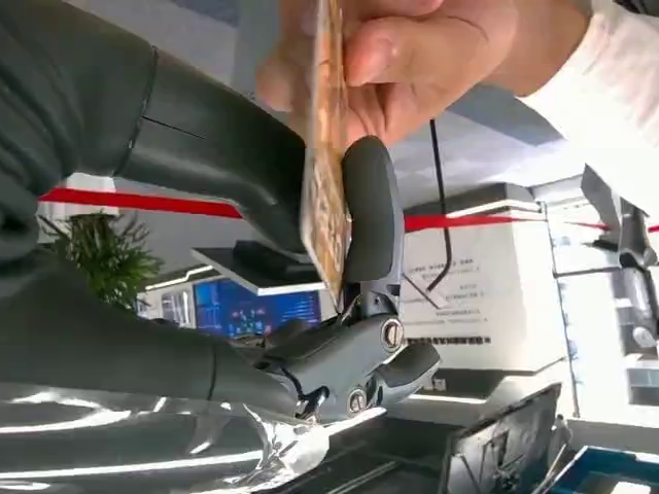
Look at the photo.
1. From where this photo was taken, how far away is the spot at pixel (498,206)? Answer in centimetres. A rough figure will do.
It's roughly 530 cm from the lens.
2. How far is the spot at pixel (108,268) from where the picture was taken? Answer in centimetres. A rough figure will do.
Looks like 261 cm.
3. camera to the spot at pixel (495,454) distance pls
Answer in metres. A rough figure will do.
Looks like 2.63 m.
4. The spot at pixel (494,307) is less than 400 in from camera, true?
yep
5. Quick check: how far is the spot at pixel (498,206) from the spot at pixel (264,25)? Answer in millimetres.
Around 4624 mm, point to point.
